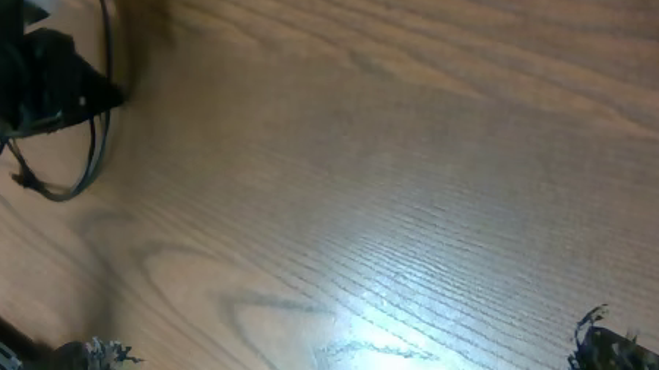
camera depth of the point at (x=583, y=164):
287 millimeters.
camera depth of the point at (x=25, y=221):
536 millimeters.
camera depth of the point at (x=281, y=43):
378 millimeters.
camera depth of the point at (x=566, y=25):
290 millimeters.
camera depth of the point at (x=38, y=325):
533 millimeters.
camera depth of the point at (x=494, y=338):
311 millimeters.
